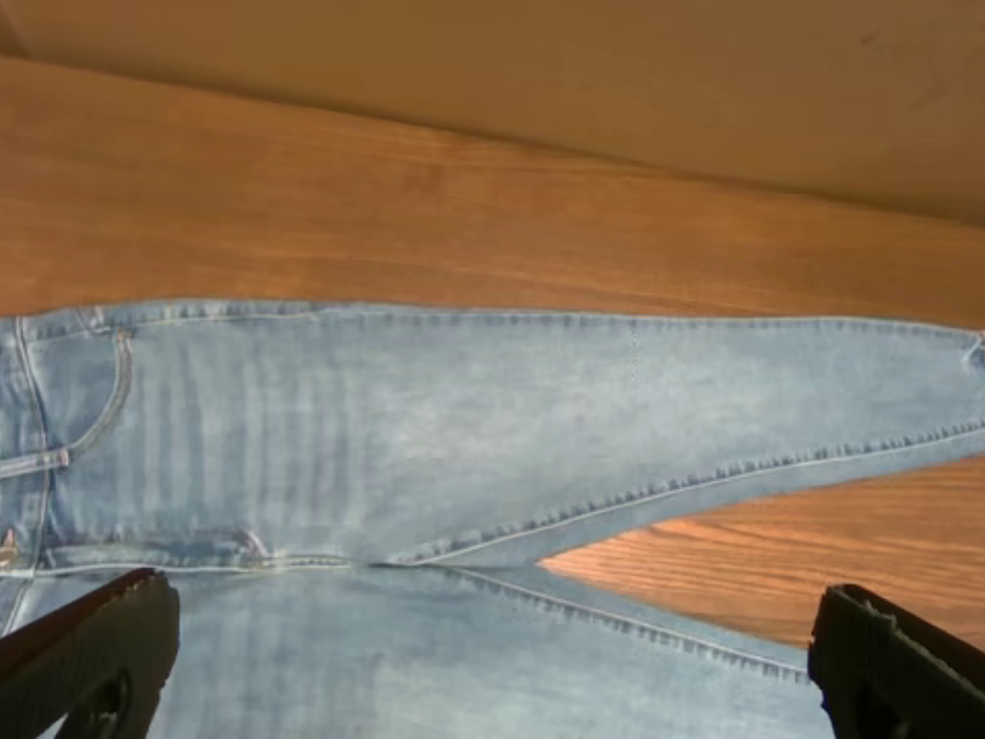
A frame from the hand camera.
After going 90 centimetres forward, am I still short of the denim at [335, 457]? No
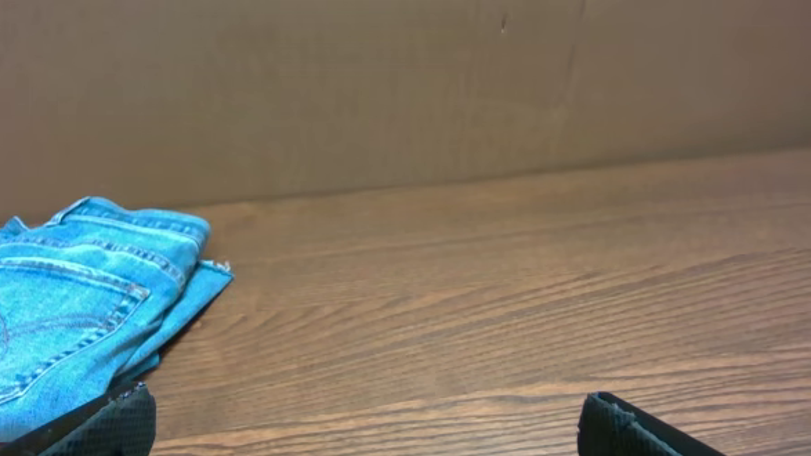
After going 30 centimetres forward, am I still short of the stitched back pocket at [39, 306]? No
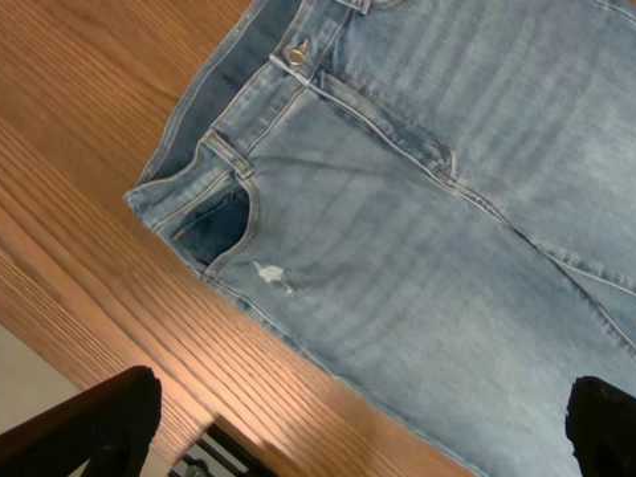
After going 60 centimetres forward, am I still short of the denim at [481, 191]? No
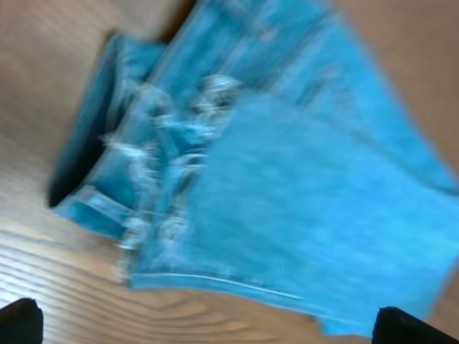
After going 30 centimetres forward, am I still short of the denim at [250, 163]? No
